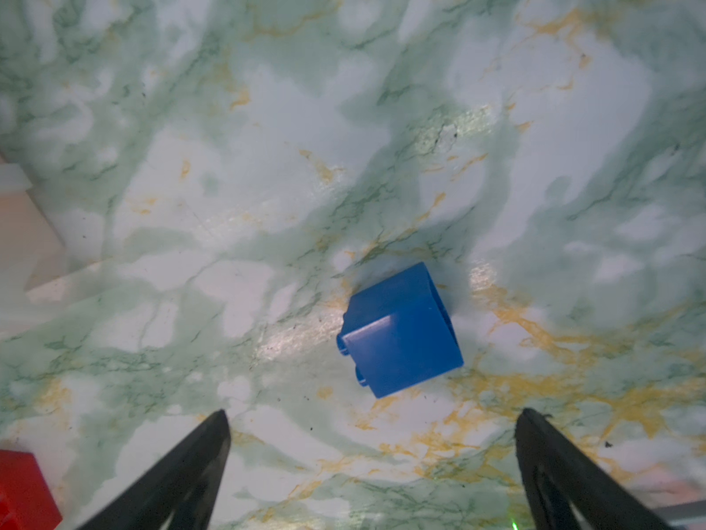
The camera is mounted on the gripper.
(1) The blue brick at (401, 330) is how far from the camera, in mm? Reply in plain English.
Solution: Looks like 109 mm.
(2) nearer the camera? pixel (317, 412) or the worktop at (382, 137)
Reply in plain English.
Solution: The closer one is the worktop at (382, 137).
(3) What distance separates pixel (26, 313) from the camera, in mm? Reply in plain English.
Solution: It's 129 mm away.
(4) I'm wondering how far the worktop at (382, 137) is from pixel (375, 111). Answer in mm. Reply in plain English.
Solution: It comes to 9 mm.
